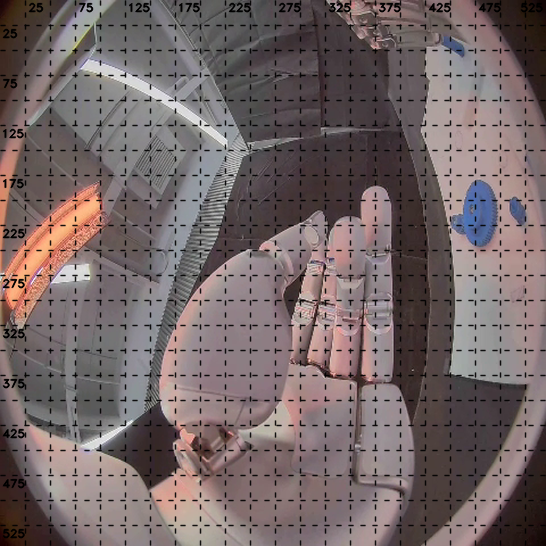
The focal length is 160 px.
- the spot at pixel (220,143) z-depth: 6.2 ft.
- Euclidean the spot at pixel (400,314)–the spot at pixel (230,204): 5.2 ft.
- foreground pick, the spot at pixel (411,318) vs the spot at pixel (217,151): The spot at pixel (411,318).
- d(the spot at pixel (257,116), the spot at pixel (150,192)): 5.3 ft.
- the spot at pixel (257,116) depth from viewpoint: 3.4 ft.
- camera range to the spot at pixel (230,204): 4.9 ft.
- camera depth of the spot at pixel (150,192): 5.1 ft.
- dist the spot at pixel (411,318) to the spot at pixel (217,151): 8.7 ft.
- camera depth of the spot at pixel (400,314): 2.1 ft.
